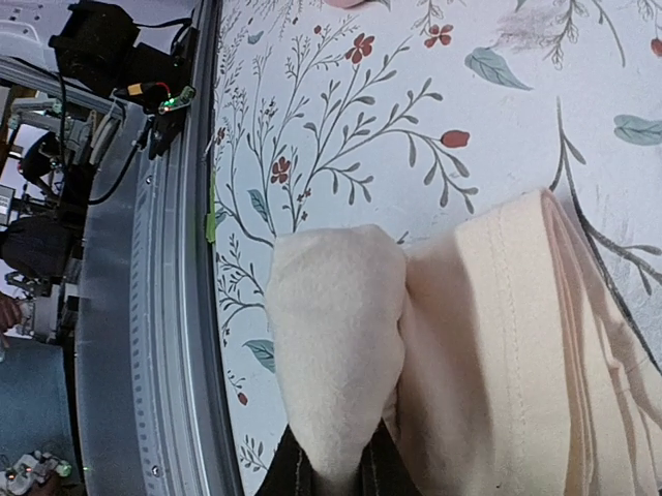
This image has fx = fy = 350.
viewer distance to the surface at (x=265, y=219):
18.2 cm
dist the surface at (x=332, y=195) to the surface at (x=358, y=123):
3.5 cm
camera-nearest of the surface at (x=447, y=340) and the surface at (x=332, y=195):
The surface at (x=447, y=340)
